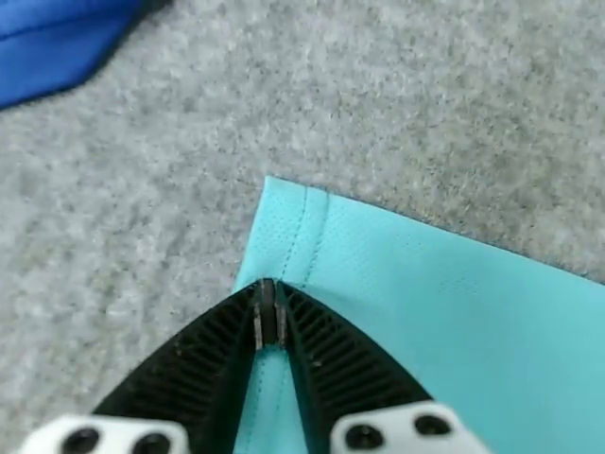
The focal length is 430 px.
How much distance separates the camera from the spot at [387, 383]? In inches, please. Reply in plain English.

The estimated depth of the spot at [387, 383] from the camera is 3.4 in.

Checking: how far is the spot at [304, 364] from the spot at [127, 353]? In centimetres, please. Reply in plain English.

The straight-line distance between the spot at [304, 364] and the spot at [127, 353] is 6.0 cm.

